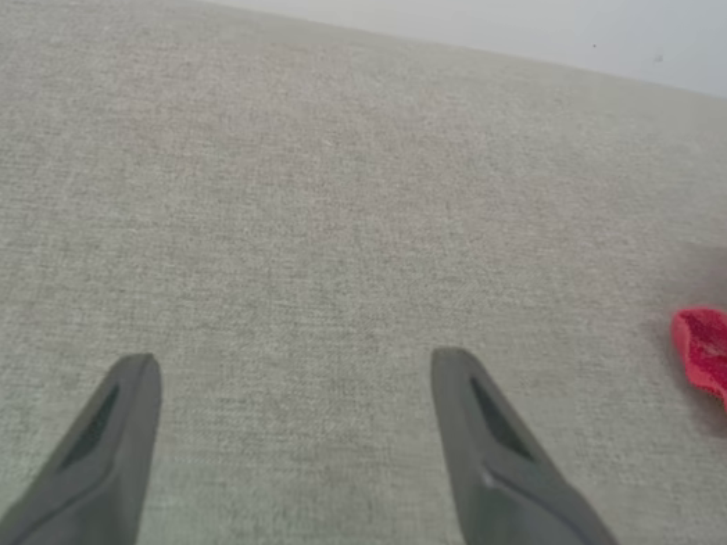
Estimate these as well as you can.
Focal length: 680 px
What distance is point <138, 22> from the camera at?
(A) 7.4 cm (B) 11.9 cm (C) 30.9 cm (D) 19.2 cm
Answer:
C
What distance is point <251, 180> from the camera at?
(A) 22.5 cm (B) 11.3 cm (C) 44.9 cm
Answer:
A
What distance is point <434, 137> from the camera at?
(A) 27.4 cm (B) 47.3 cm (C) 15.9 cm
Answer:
A
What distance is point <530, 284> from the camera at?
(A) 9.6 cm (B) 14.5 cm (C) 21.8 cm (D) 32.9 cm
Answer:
C
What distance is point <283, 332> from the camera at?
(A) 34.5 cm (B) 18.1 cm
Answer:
B
